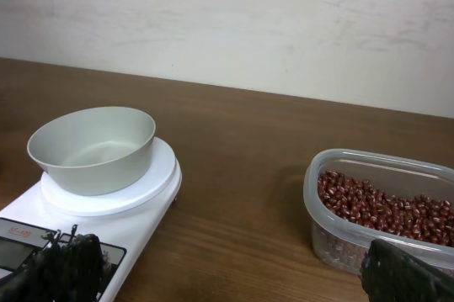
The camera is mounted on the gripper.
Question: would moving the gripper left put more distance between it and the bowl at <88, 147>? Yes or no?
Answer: no

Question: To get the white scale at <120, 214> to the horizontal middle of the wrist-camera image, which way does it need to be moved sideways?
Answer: right

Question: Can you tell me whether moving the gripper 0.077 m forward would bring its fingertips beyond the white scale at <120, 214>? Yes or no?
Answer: no

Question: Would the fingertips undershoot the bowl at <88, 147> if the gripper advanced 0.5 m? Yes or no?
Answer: no

